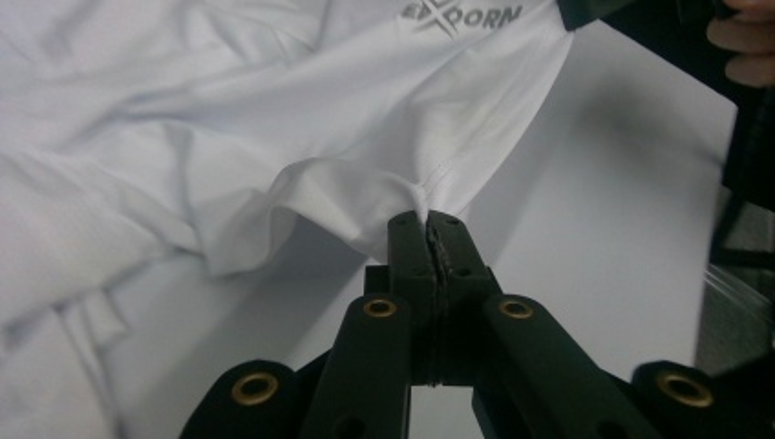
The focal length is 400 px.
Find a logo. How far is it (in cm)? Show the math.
Pixel: (483, 19)
Endpoints: (410, 19), (514, 19)
Size in pixels = 514 - 410 = 104 px
True size: about 5.1 cm
Depth = focal length * true size / size in pixels = 400 * 5.1 / 104 = 19.6 cm
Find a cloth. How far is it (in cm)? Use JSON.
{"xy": [211, 117], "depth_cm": 19.6}
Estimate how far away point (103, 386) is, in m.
0.132
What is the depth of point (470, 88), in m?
0.173
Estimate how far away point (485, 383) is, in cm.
7.2
